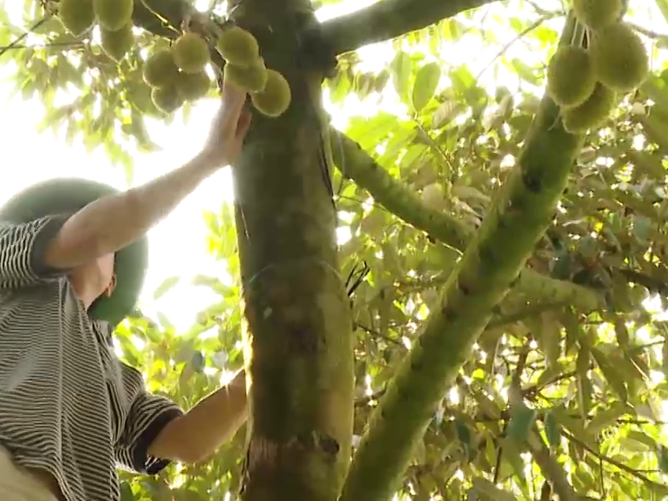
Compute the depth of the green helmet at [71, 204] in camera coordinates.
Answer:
Approximately 268.4 centimetres.
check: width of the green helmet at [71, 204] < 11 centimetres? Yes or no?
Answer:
No.
